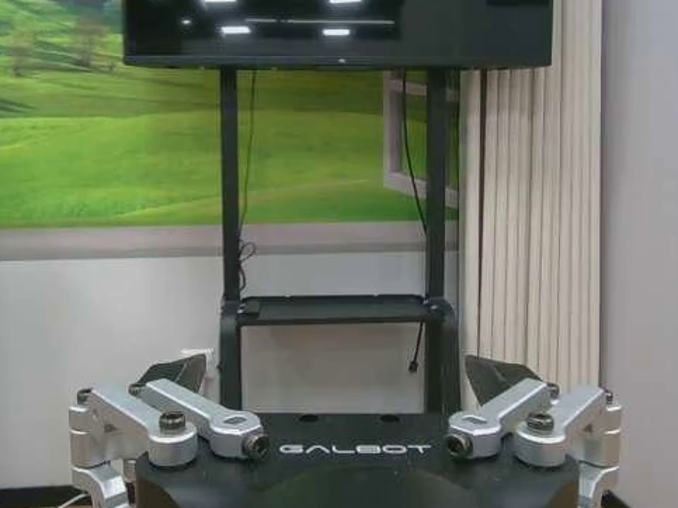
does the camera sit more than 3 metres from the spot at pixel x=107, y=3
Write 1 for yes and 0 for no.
0

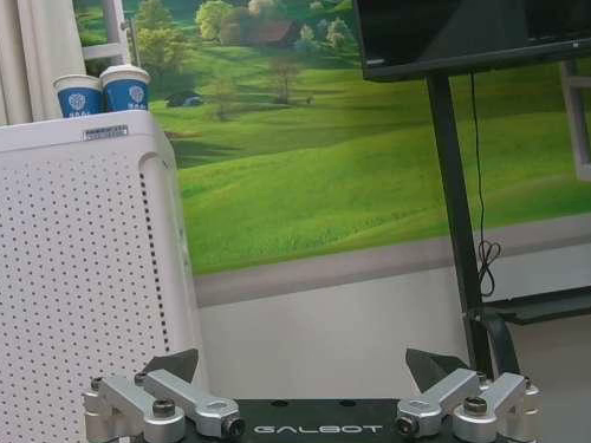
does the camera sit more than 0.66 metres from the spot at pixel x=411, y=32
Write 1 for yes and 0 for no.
1

